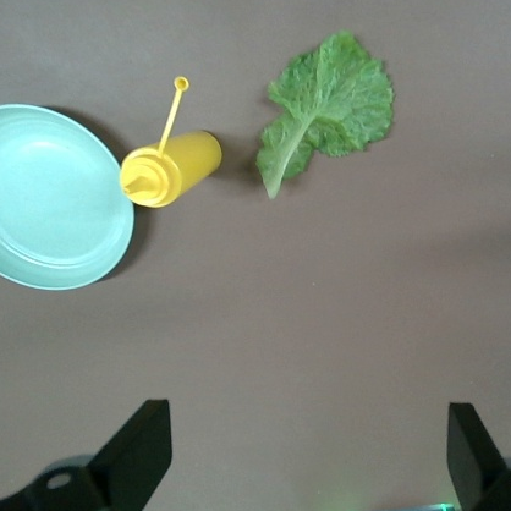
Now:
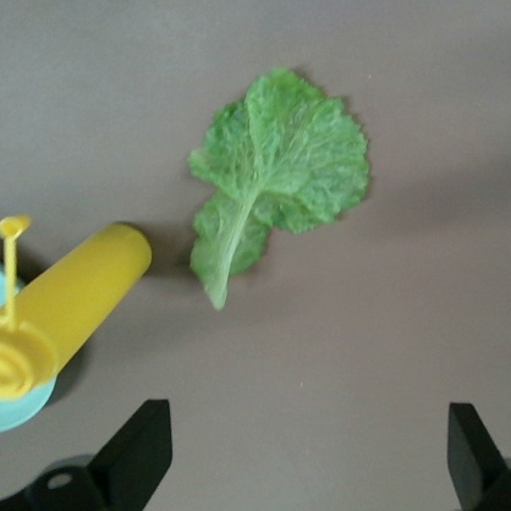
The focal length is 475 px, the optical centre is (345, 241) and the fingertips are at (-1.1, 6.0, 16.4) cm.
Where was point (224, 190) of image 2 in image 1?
[290, 111]
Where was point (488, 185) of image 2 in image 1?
[472, 141]
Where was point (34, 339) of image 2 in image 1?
[171, 166]
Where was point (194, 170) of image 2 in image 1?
[271, 95]
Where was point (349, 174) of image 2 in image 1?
[377, 116]
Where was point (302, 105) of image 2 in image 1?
[353, 62]
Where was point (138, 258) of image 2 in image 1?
[213, 157]
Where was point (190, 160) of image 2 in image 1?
[269, 87]
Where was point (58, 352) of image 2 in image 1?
[181, 181]
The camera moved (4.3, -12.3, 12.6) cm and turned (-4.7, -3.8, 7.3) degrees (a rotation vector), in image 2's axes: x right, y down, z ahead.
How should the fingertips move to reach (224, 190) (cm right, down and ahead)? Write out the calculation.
In image 1: (290, 111)
Lens distortion: small
With the camera's turn undone = (290, 111) rotated by (4.7, 3.8, -7.3) degrees = (302, 75)
Disparity in y = 75 − 190 = -115 px
Pixels from centre = 75 − 241 = -166 px
Depth = (focal length × move down − pixels from centre × move ahead) / disparity = (475 × (-12.3) − (-166) × 12.6) / (-115) = (-5842.5 − (-2091.6)) / (-115) = -3750.9 / (-115) = 32.6 cm
Right of the camera = (x − centre x) × depth / focal length = (224 − 345) × 32.6 / 475 = -8.3 cm
Down from the camera = (y − centre y) × depth / focal length = (190 − 241) × 32.6 / 475 = -3.5 cm
From the fingertips = (right, down, depth) − fingertips = (-8.3, -3.5, 32.6) − (-1.1, 6.0, 16.4) = (-7.2, -9.5, 16.2) cm
If I closed now, would that point be between the fingertips? no
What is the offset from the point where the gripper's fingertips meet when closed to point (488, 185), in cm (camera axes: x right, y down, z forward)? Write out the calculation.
In image 1: (472, 141)
Lens distortion: small
With the camera's turn undone = (472, 141) rotated by (4.7, 3.8, -7.3) degrees = (493, 79)
Disparity in y = 79 − 185 = -106 px
Pixels from centre = 79 − 241 = -162 px
Depth = (focal length × move down − pixels from centre × move ahead) / disparity = (475 × (-12.3) − (-162) × 12.6) / (-106) = (-5842.5 − (-2041.2)) / (-106) = -3801.3 / (-106) = 35.9 cm
Right of the camera = (x − centre x) × depth / focal length = (488 − 345) × 35.9 / 475 = 10.8 cm
Down from the camera = (y − centre y) × depth / focal length = (185 − 241) × 35.9 / 475 = -4.2 cm
From the fingertips = (right, down, depth) − fingertips = (10.8, -4.2, 35.9) − (-1.1, 6.0, 16.4) = (11.9, -10.2, 19.5) cm
If I closed now, would that point be between the fingertips? no
